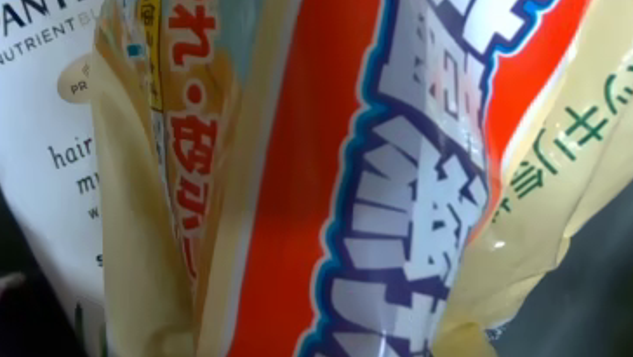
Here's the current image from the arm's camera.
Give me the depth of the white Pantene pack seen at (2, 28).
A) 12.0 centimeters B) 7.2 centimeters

A

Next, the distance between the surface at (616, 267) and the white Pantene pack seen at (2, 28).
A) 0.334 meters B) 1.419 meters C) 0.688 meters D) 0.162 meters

D

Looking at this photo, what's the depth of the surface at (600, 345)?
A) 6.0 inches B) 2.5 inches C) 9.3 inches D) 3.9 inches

A

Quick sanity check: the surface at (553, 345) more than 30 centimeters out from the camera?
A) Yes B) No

B

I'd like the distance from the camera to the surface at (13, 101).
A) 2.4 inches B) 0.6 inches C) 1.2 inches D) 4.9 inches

D

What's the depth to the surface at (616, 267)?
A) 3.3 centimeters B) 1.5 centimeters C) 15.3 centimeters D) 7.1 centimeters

C

